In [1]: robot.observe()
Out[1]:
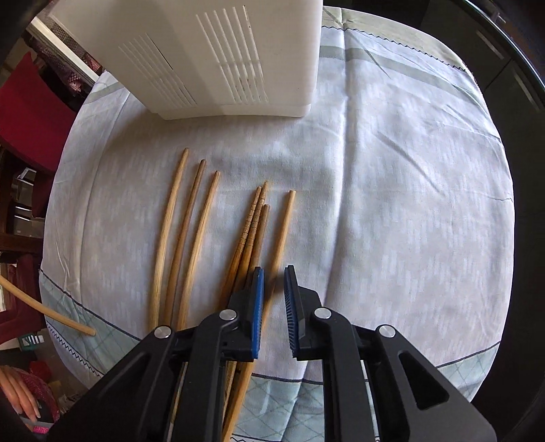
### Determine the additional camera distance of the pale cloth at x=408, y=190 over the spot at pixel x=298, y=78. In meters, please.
by 0.027 m

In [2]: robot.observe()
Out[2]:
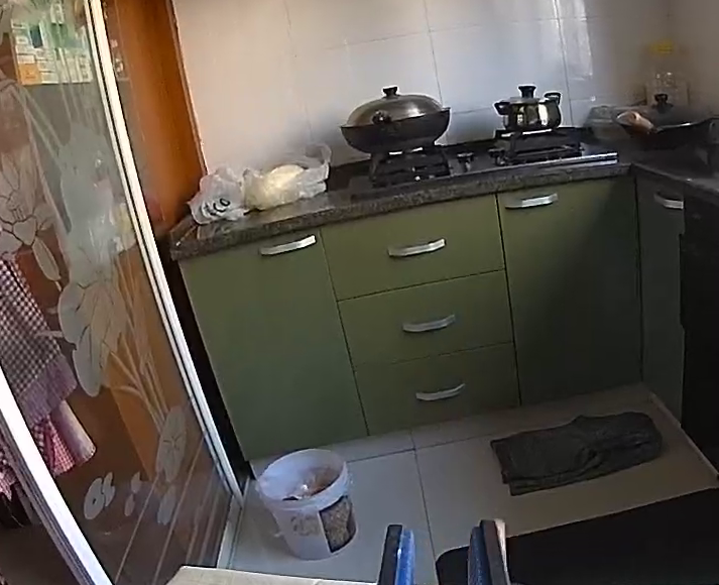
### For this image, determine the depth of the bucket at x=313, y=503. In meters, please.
Roughly 1.443 m.

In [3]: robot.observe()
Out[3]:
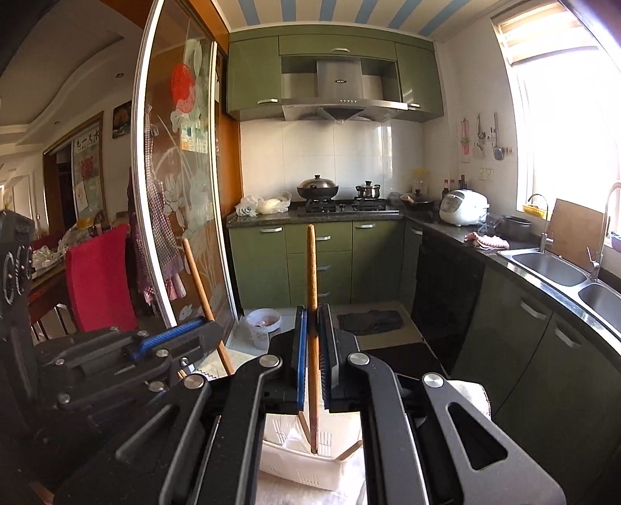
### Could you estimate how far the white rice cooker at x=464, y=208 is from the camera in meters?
Looks like 1.162 m.

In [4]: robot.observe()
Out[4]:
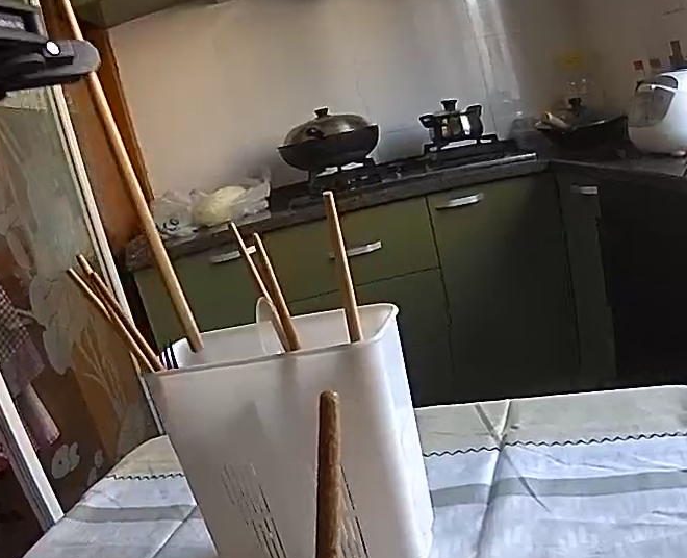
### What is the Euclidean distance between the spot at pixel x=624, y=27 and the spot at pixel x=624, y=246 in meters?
That's roughly 1.016 m.

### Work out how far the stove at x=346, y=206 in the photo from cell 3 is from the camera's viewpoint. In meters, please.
It's roughly 1.819 m from the lens.

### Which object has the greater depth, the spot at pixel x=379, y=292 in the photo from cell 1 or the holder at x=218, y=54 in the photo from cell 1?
The farther one is the spot at pixel x=379, y=292 in the photo from cell 1.

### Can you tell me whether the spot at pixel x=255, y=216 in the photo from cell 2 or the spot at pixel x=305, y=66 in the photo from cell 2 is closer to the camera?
the spot at pixel x=255, y=216 in the photo from cell 2

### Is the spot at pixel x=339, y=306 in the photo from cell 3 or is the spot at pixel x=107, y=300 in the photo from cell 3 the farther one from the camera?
The spot at pixel x=339, y=306 in the photo from cell 3, by depth.

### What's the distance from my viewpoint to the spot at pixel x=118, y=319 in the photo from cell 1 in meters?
Maybe 0.139 m.

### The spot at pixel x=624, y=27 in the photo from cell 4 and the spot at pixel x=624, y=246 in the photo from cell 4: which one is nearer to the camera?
The spot at pixel x=624, y=246 in the photo from cell 4 is closest.

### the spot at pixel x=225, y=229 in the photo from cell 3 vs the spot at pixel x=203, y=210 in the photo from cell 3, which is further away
The spot at pixel x=225, y=229 in the photo from cell 3 sits farther back.

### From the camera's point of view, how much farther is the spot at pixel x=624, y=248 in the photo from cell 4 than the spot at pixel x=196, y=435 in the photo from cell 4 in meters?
by 1.107 m

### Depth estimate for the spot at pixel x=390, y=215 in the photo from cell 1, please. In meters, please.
Close to 0.124 m.

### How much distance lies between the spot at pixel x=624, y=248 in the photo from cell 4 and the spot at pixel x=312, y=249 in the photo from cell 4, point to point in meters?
Close to 0.851 m.

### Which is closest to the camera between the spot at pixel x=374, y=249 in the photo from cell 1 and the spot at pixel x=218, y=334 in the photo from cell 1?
Closer: the spot at pixel x=218, y=334 in the photo from cell 1

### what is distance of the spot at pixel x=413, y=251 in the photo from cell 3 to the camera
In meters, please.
Roughly 1.532 m.

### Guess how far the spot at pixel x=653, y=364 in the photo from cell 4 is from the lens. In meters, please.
Looks like 1.435 m.

